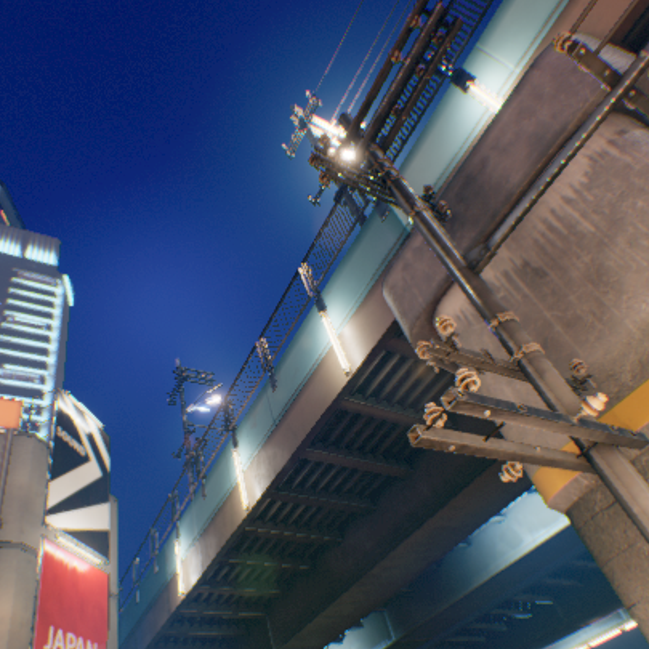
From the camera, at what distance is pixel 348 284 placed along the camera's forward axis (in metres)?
11.1

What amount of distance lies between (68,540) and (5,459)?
2504 millimetres

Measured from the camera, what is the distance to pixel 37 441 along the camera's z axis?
478 inches

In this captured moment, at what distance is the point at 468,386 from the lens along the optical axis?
2.84 meters

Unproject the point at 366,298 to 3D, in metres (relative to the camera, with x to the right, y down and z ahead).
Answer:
(0.82, -0.44, 10.50)

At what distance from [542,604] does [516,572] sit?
1202 centimetres

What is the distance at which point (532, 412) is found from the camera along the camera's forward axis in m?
2.92

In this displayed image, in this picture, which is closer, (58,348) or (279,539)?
(279,539)

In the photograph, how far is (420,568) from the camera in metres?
14.2

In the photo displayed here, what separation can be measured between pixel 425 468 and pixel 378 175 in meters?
8.45

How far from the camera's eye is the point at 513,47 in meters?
8.76

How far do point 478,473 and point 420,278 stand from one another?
5594 millimetres

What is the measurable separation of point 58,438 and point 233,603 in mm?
8629

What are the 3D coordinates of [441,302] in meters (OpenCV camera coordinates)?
(1.66, -0.27, 7.56)

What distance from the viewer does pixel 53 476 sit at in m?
12.0

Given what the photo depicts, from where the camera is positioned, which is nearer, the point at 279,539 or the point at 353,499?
the point at 353,499

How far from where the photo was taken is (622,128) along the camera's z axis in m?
6.06

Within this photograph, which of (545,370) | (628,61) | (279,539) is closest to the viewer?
(545,370)

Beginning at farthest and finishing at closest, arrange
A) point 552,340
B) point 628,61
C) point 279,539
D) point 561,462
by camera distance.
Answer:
1. point 279,539
2. point 628,61
3. point 552,340
4. point 561,462

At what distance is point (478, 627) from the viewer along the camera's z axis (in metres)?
26.1

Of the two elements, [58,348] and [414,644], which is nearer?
[414,644]

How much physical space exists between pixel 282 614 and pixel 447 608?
6045mm

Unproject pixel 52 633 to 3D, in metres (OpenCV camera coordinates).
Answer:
(-5.66, 6.43, 9.59)
